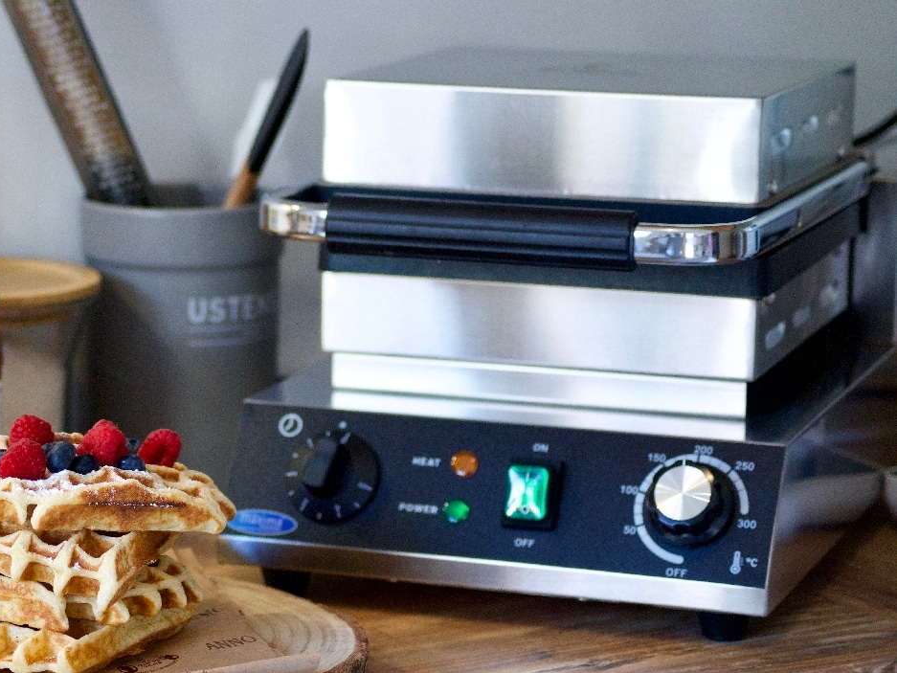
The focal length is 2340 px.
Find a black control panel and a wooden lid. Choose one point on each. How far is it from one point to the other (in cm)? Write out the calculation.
Black control panel: at (508, 493), depth: about 99.1 cm
Wooden lid: at (8, 280), depth: about 116.7 cm
Difference in the image plane: about 25.4 cm
Depth difference = 116.7 - 99.1 = 17.6 cm
Straight-line distance = sqrt(difference in the image plane^2 + depth difference^2) = sqrt(25.4^2 + 17.6^2) = 30.9 cm
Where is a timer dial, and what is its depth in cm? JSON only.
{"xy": [332, 476], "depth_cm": 100.7}
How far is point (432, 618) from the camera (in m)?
1.016
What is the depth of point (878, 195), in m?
1.184
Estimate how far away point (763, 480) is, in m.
0.965
